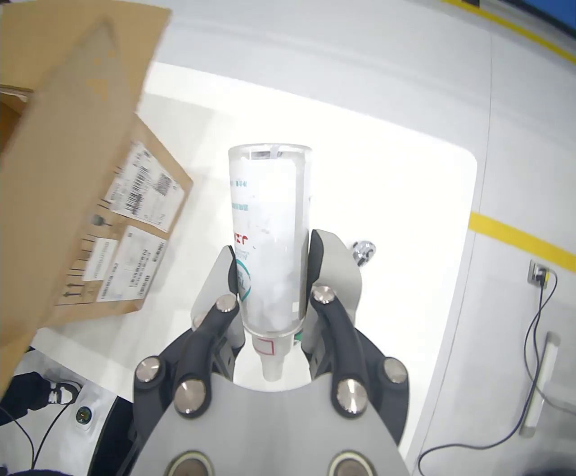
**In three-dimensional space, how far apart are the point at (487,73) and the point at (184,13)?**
192.1 cm

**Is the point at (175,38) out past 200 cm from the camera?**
no

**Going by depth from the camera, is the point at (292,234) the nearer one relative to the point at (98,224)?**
yes

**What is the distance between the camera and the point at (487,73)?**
114.2 cm

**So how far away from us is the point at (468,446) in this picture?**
77.0 cm

